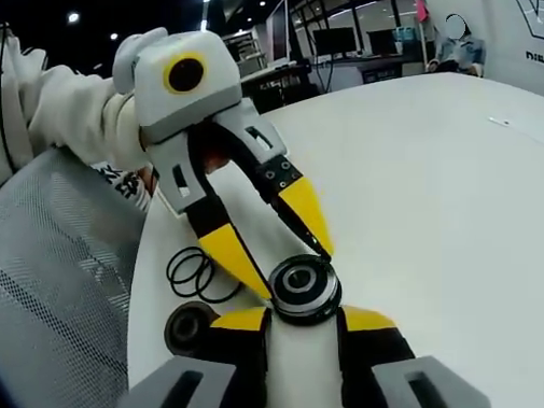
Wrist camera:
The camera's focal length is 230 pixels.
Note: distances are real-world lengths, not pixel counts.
The distance separating the spot at (273, 113) and the spot at (336, 366) is roughly 56.7 centimetres.
The distance separating the spot at (239, 8) and the spot at (296, 106) is roughly 54.4 centimetres.
The distance separating the spot at (322, 250) and the spot at (223, 284) is roughly 8.2 centimetres.
Of the two, the spot at (239, 8) and the spot at (223, 284), the one nearest the camera is the spot at (223, 284).
From where the picture was taken, the spot at (322, 250) is about 12.9 centimetres away.
Comparing the spot at (273, 113) and the spot at (338, 264), the smaller distance from the camera belongs to the spot at (338, 264).
The depth of the spot at (336, 366) is 9.2 centimetres.
Measured from the camera, the spot at (296, 106) is 56.6 centimetres away.
